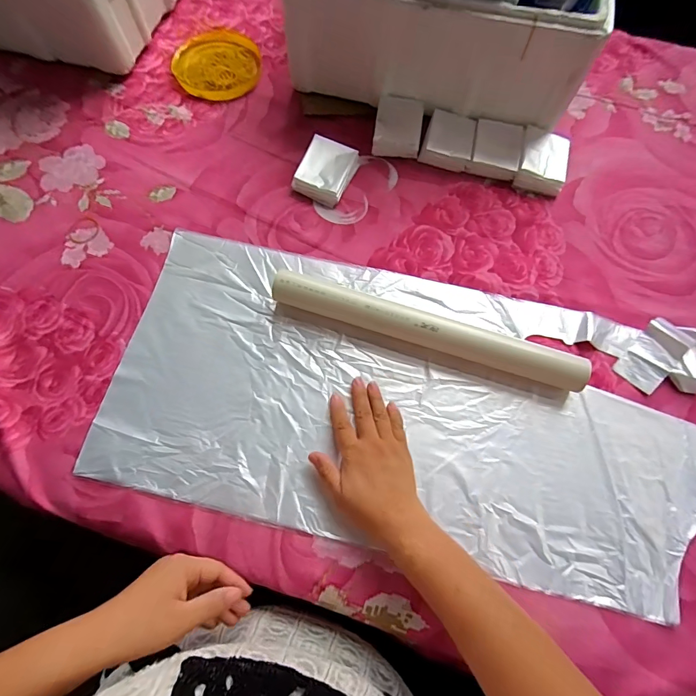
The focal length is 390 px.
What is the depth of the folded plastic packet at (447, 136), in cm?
56.0
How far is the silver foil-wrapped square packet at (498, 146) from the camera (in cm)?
55.6
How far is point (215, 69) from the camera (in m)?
0.603
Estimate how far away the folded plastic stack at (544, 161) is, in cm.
55.2
